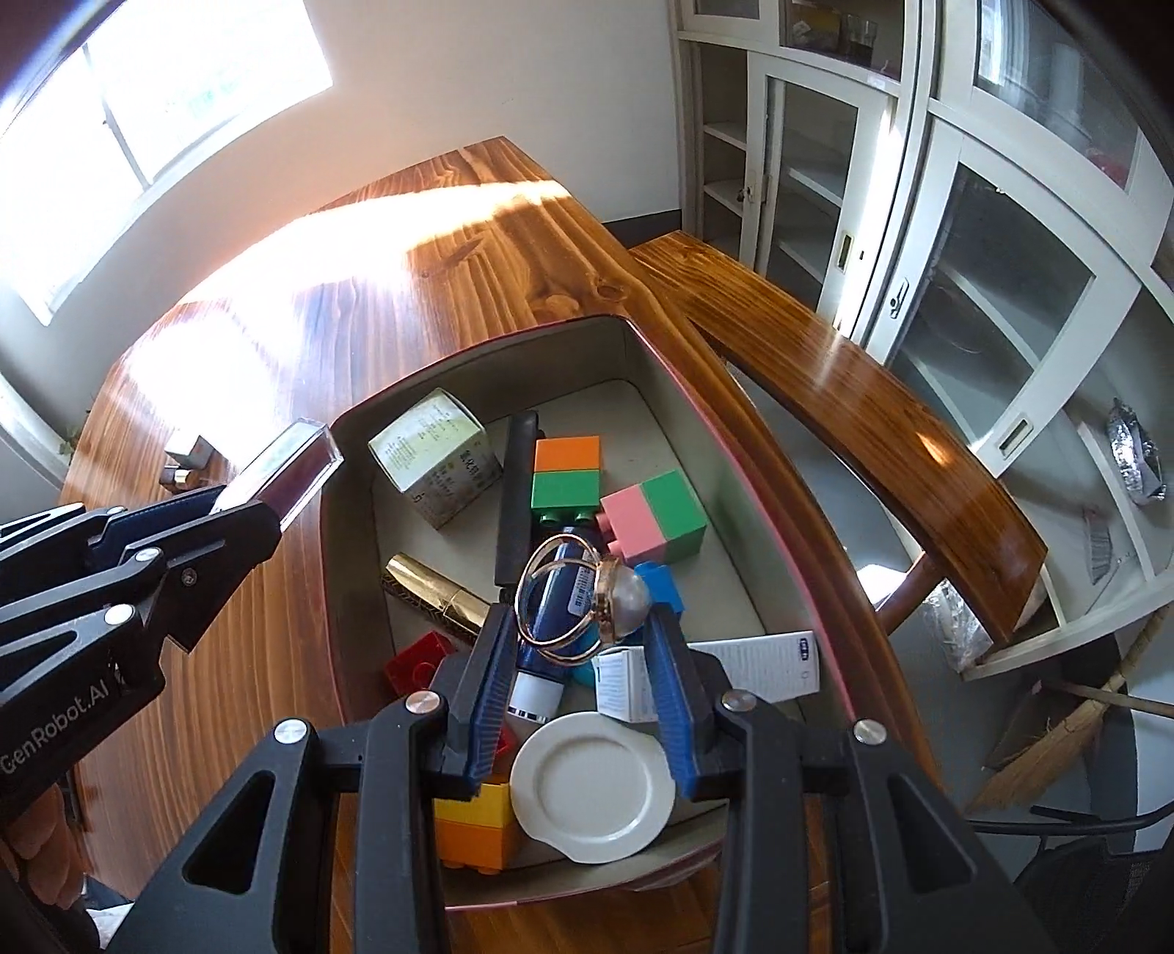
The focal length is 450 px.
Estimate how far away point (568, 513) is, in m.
0.202
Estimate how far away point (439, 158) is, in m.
0.575
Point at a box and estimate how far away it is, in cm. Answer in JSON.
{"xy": [434, 452], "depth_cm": 20.5}
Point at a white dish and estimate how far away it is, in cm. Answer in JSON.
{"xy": [593, 789], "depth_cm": 15.1}
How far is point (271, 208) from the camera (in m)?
0.852
